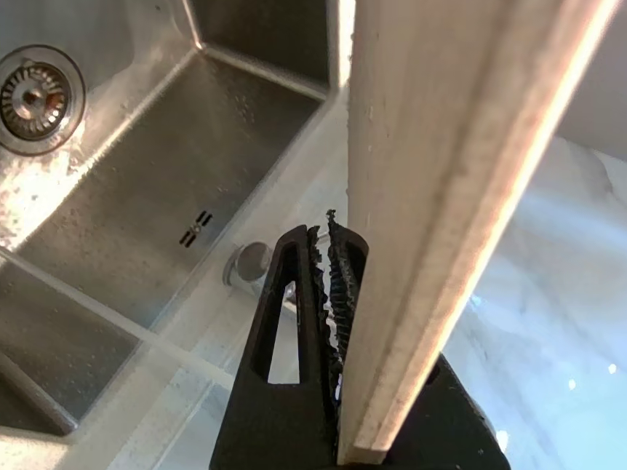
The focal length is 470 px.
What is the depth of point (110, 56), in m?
0.543
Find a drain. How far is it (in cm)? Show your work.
Location: (36, 91)
Opposite edges: (34, 46), (34, 154)
Size in the image = 154 - 46 = 108 px
Actual size ≈ 11.2 cm
Depth = focal length * actual size / size in the image = 470 * 11.2 / 108 = 48.7 cm
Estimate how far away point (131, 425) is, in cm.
52.5
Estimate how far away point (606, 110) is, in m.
0.617
